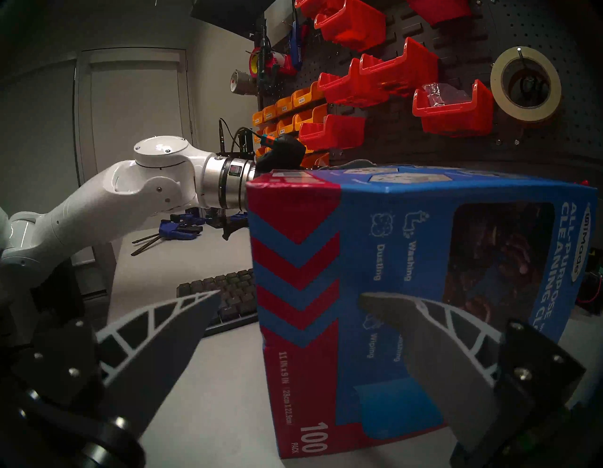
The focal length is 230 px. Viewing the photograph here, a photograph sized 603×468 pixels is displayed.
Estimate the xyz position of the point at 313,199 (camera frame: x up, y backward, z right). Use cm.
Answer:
(1.3, -8.9, 0.6)

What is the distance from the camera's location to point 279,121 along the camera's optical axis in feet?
2.777

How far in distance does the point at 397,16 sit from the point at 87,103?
2.515m

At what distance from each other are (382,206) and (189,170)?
0.939ft

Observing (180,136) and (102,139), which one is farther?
(180,136)

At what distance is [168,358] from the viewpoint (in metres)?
0.069

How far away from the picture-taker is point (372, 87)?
0.421 metres

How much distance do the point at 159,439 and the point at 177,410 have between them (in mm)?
31

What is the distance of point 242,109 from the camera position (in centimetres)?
149.7

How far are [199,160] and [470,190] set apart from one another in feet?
0.998

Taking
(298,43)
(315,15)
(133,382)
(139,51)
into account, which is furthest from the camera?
(139,51)

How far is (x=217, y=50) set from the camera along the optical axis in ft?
5.165

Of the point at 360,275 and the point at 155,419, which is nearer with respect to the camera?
the point at 360,275

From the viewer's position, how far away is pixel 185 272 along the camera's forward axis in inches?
18.23

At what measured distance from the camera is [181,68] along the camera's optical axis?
205.7 cm

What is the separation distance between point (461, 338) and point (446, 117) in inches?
14.60

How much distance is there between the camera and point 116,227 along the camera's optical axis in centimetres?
30.4

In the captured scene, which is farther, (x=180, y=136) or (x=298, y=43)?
(x=180, y=136)

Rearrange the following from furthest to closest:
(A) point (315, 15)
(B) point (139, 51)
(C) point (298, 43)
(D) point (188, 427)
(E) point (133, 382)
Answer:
(B) point (139, 51), (C) point (298, 43), (A) point (315, 15), (D) point (188, 427), (E) point (133, 382)

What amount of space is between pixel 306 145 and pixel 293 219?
56.0 centimetres

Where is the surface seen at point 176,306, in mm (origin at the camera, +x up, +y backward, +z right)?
(-28, -82, -45)

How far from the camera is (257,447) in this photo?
0.464 ft

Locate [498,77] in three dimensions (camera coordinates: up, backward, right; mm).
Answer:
(230, -262, 299)
